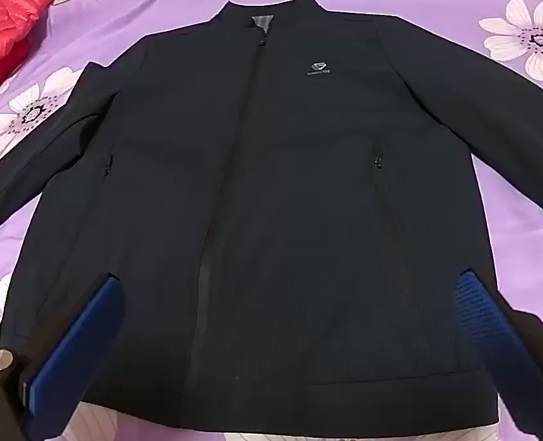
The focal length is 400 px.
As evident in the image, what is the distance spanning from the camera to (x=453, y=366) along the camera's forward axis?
28.3 centimetres

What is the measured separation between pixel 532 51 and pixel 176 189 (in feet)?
1.95

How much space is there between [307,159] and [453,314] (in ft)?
0.74

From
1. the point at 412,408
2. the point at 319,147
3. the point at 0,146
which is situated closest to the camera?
the point at 412,408

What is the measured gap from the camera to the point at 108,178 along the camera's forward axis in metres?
0.47

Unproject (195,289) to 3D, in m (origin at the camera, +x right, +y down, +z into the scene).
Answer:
(-0.070, 0.064, 0.360)

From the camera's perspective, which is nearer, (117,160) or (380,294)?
(380,294)

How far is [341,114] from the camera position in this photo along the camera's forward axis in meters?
0.47

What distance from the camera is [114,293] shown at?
0.11 metres

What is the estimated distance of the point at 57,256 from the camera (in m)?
0.41

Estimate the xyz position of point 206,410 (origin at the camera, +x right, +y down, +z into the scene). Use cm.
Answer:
(-5.4, 15.7, 29.9)

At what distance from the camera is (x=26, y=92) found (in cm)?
65.8

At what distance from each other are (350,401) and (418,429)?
0.194ft

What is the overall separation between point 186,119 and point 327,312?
318 millimetres

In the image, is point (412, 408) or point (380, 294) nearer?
point (412, 408)

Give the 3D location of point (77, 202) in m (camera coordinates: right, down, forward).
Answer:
(-0.242, -0.016, 0.455)

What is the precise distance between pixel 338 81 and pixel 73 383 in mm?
512

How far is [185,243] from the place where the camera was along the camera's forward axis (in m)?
0.39

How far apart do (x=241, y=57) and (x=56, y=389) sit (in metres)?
0.60

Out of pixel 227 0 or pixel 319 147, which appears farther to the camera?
pixel 227 0

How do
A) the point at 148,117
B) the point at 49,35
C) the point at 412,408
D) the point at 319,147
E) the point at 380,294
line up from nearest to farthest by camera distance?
1. the point at 412,408
2. the point at 380,294
3. the point at 319,147
4. the point at 148,117
5. the point at 49,35

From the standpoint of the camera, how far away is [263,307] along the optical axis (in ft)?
1.12

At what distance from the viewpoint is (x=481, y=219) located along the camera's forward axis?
35.7 centimetres
